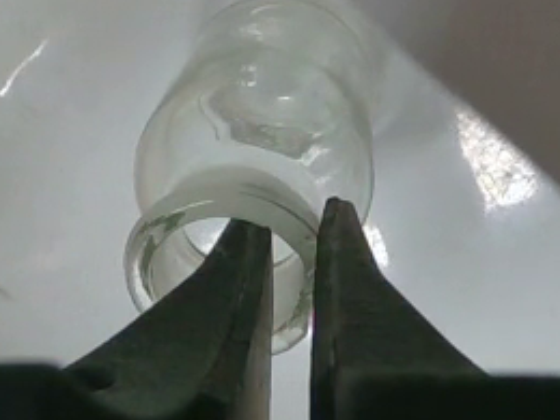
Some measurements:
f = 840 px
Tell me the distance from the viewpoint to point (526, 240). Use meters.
Point (526, 240) sits about 0.216 m away.
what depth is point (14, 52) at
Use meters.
Its depth is about 0.213 m.
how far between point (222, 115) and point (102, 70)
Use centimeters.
Estimated: 5.4 cm.
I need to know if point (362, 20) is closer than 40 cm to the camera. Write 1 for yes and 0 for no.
1
